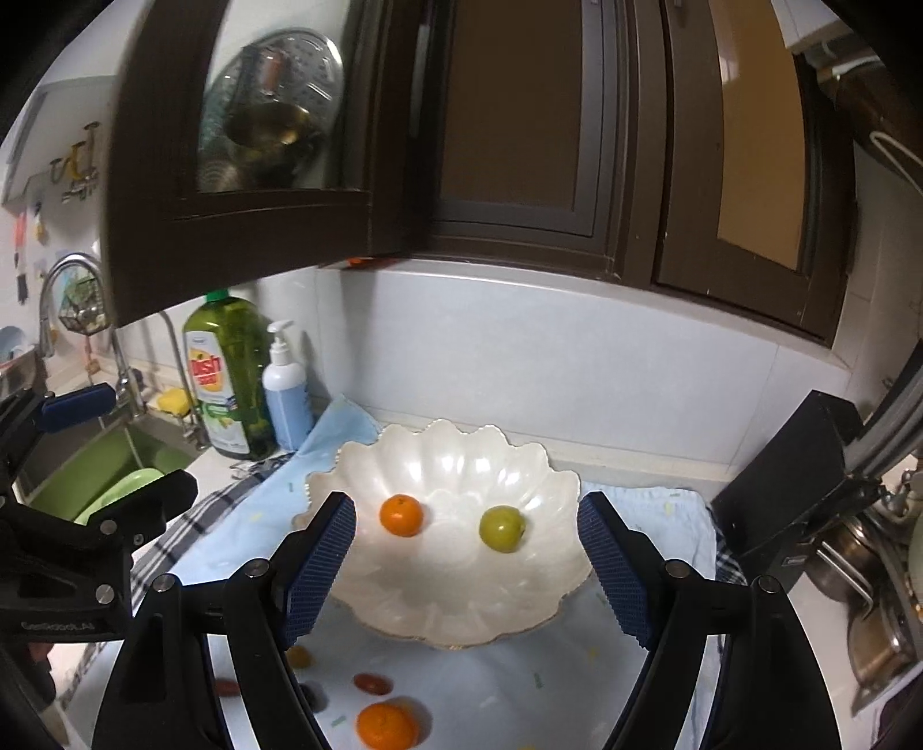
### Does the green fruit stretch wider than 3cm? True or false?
true

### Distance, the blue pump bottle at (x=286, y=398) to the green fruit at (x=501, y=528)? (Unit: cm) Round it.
30

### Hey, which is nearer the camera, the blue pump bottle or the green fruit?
green fruit

